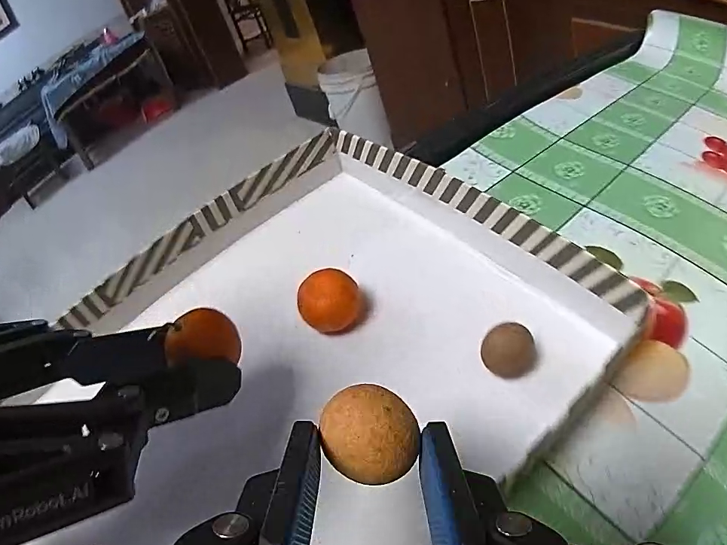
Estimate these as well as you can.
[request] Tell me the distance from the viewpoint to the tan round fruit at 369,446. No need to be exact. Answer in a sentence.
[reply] Relative to the camera, the tan round fruit at 369,446 sits at a depth of 0.11 metres.
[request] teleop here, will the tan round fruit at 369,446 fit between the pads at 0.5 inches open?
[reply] Nope
